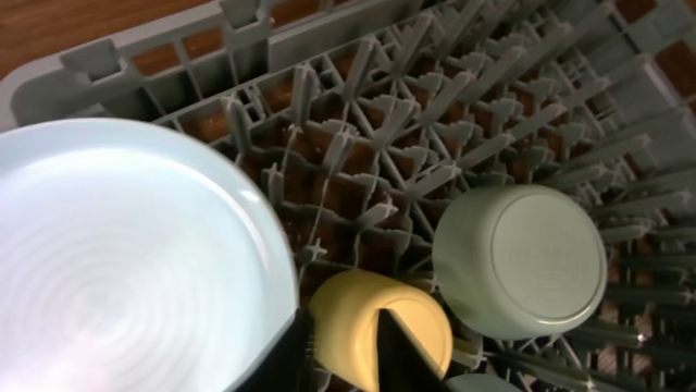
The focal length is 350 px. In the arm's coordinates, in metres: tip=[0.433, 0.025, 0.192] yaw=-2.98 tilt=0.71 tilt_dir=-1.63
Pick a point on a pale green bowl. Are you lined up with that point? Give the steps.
Pale green bowl: pixel (522, 261)
Spot straight below the gripper: (300, 300)
Error right in the image ≈ 0.134 m
Error up in the image ≈ 0.026 m
Image right, in the arm's axes = (cos(yaw), sin(yaw)) = (cos(-2.98), sin(-2.98)) = (-0.987, -0.161)
Image up, in the arm's axes = (-sin(yaw), cos(yaw)) = (0.161, -0.987)
Move = error right × image right + error up × image up = 0.134 × (-0.987, -0.161) + 0.026 × (0.161, -0.987) = (-0.128, -0.047) m
New position = tip + move = (0.433, 0.025) + (-0.128, -0.047) = (0.305, -0.022) m
Length of the move = √((-0.128)² + (-0.047)²) = 0.136 m
Lined up (within 0.02 m)? 0.136 ≥ 0.02, so no
